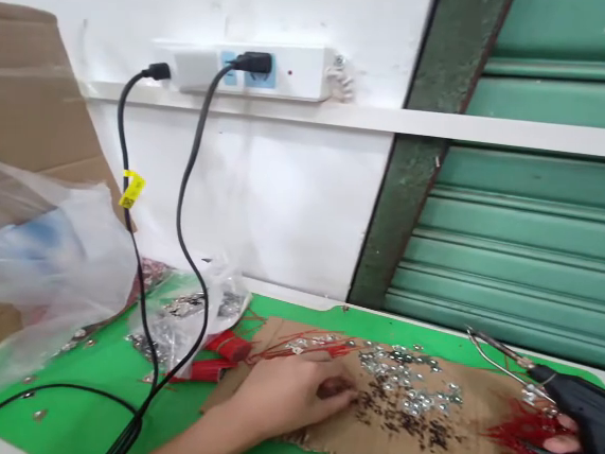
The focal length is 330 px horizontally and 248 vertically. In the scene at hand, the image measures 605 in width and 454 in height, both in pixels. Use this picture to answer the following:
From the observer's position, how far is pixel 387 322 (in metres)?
0.471

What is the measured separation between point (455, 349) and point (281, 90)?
1.522 ft

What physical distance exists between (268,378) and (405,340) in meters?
0.228

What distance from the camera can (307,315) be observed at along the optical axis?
1.548 feet

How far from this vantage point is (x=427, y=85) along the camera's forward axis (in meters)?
0.326

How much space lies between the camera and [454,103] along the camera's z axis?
32.7 centimetres

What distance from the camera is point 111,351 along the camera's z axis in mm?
406

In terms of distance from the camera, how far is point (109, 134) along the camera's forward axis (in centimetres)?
49.9

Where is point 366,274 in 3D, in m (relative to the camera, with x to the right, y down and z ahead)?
(0.097, 0.097, 0.490)

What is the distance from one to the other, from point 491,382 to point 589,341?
0.189 metres

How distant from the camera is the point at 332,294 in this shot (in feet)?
1.774

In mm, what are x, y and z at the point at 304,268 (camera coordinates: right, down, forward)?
(3, 93, 535)

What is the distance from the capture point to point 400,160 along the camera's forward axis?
372 mm

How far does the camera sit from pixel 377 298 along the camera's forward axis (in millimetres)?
512

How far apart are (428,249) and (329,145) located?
221mm

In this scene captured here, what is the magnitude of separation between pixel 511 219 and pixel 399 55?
0.829 feet

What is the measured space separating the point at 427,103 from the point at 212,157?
268mm

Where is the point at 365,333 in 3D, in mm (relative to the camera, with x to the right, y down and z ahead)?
(91, 202, 448)
